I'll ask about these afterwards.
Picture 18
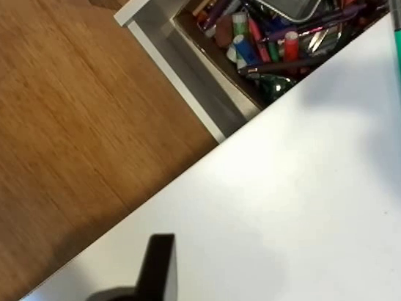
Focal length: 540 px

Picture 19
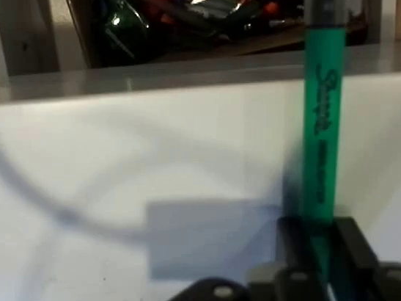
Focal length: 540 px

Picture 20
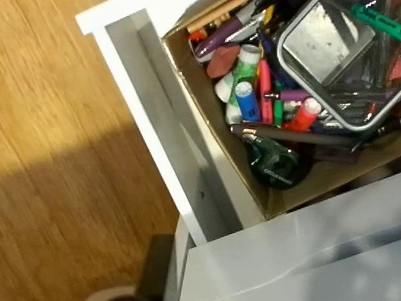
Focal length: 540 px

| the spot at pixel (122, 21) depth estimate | 50 centimetres |
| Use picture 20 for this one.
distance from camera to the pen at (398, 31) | 48 centimetres |
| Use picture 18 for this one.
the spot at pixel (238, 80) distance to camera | 72 centimetres |
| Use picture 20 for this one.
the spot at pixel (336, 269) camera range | 36 centimetres |
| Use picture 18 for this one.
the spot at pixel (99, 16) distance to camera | 116 centimetres |
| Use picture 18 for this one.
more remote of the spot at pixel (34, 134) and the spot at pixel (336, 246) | the spot at pixel (34, 134) |
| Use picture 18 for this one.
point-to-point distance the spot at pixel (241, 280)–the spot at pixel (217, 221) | 5 centimetres |
